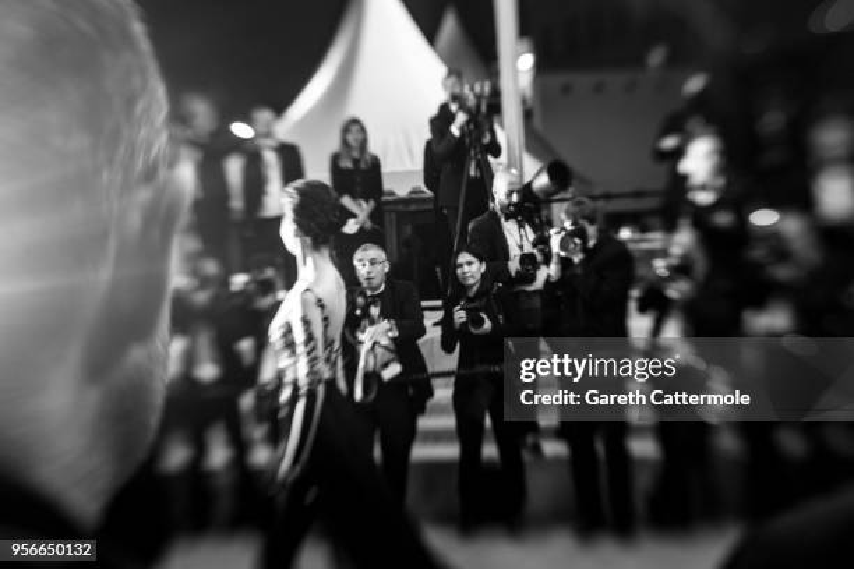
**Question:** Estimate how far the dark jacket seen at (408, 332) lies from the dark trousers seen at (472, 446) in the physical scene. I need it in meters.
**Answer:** 0.71

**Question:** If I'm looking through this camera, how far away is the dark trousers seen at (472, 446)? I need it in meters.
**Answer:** 2.90

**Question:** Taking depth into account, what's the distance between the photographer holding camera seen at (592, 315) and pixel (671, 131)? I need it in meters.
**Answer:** 1.04

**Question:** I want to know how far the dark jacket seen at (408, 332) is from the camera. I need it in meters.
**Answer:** 2.90

